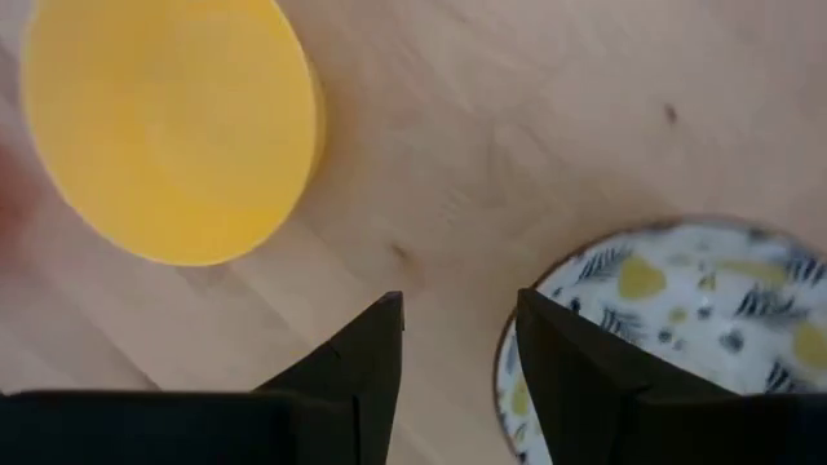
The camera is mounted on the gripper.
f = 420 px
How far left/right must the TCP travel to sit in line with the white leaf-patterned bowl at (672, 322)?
0.102 m to the right

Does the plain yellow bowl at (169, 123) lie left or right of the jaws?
left

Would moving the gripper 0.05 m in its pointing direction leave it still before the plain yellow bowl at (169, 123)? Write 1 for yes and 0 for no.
1

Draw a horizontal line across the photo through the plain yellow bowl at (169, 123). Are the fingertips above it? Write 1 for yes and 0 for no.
0

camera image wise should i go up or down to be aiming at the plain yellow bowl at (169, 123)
up

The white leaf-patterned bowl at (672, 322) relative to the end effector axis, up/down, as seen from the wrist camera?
0.044 m down

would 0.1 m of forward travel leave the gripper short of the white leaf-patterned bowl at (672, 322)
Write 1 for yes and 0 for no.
0

